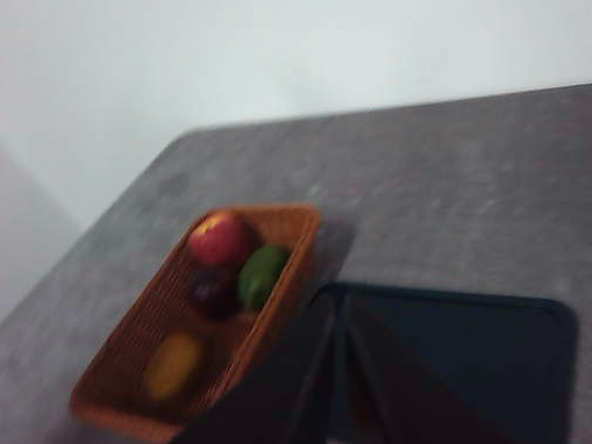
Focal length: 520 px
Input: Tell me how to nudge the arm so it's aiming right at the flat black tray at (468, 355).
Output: Right: 11.6 cm and down: 23.9 cm
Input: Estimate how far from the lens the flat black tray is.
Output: Roughly 47.0 cm
